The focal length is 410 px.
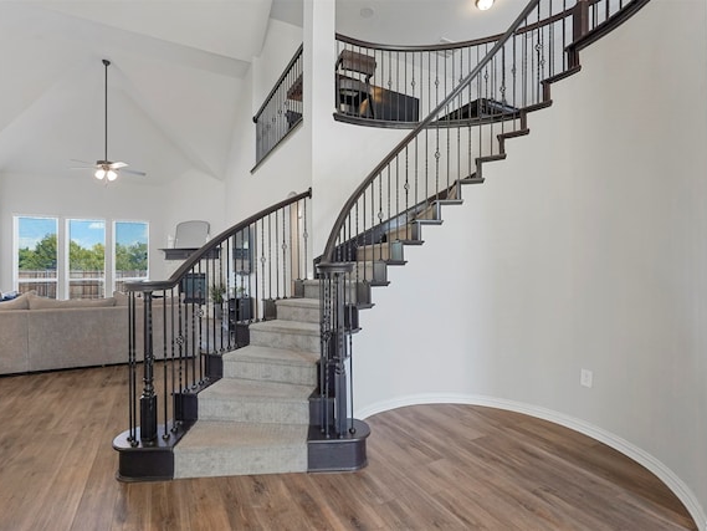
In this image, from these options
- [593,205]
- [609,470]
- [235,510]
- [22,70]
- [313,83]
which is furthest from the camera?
[22,70]

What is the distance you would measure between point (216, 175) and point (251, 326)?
6690 mm

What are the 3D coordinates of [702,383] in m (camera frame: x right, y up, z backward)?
(1.77, -0.60, -2.12)

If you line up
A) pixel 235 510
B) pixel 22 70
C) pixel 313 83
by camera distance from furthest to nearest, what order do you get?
pixel 22 70 → pixel 313 83 → pixel 235 510

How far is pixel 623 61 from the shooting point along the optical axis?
273cm

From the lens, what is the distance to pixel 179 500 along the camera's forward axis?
2.10 m

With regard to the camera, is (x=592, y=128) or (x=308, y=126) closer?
(x=592, y=128)

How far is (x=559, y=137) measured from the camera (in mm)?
3173

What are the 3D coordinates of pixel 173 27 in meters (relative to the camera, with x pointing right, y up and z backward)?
(-2.62, 3.44, -5.80)

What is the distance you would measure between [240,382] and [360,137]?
2878 millimetres

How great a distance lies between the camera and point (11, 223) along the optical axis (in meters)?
8.65

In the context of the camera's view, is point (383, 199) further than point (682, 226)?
Yes

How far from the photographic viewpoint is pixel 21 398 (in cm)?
363

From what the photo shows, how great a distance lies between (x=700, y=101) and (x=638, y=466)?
2.08 m

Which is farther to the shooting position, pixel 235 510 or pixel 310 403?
pixel 310 403

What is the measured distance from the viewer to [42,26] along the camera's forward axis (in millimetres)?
5729

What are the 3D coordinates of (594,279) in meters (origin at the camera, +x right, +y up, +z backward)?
(1.70, -0.10, -2.93)

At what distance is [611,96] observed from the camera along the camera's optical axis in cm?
281

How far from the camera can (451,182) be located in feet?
15.9

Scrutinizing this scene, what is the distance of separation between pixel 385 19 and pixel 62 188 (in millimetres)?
8095

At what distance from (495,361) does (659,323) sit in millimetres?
1309

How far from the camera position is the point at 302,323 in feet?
11.5

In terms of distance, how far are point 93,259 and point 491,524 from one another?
1043cm
